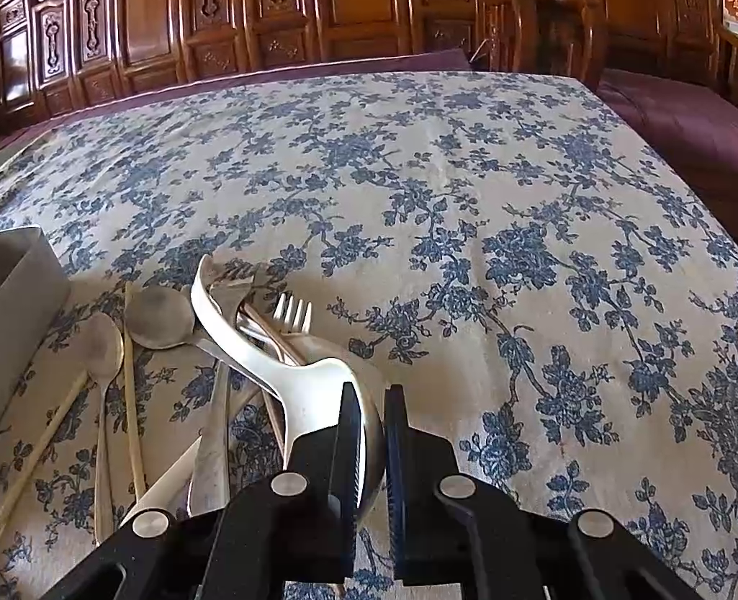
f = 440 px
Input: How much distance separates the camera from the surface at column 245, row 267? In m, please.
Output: approx. 0.288 metres
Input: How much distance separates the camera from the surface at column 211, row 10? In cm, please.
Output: approx. 108.7 centimetres
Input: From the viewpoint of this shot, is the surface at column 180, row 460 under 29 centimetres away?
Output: yes
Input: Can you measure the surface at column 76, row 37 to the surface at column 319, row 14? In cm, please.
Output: approx. 92.4 centimetres
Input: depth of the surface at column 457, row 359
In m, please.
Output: approx. 0.219 metres
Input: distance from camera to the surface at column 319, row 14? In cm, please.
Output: approx. 107.9 centimetres
